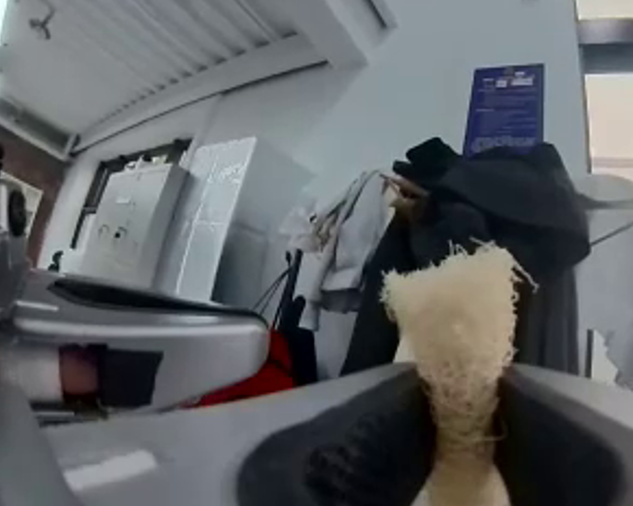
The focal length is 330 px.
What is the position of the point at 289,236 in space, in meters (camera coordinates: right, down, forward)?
(-0.087, -0.051, 1.114)

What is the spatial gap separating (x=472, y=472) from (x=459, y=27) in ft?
5.777

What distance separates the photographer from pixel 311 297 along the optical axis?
91.5 centimetres

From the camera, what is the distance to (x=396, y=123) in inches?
52.23

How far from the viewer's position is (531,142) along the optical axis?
0.915 meters

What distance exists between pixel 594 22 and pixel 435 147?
4.723 feet

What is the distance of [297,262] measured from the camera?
1.155 meters

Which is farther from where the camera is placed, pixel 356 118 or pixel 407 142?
pixel 356 118

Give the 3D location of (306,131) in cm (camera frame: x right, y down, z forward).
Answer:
(-7.6, -61.0, 168.9)

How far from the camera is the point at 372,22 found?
1.556 meters

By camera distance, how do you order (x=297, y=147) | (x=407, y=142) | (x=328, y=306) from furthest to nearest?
1. (x=297, y=147)
2. (x=407, y=142)
3. (x=328, y=306)

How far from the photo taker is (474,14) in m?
1.230

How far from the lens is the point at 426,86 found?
1.282 meters

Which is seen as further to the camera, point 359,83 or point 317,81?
point 317,81

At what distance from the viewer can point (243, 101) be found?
2.215m

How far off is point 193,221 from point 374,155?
2.524 ft

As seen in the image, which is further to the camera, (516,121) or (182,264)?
(182,264)

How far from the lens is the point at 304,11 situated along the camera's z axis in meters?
1.415

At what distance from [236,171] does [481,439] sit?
1288mm

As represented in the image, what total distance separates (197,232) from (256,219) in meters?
0.234

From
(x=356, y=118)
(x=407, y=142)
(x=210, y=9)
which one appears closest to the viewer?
(x=407, y=142)

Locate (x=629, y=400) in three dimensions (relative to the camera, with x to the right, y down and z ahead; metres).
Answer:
(0.072, 0.043, 0.055)

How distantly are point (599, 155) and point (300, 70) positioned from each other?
179.3 centimetres
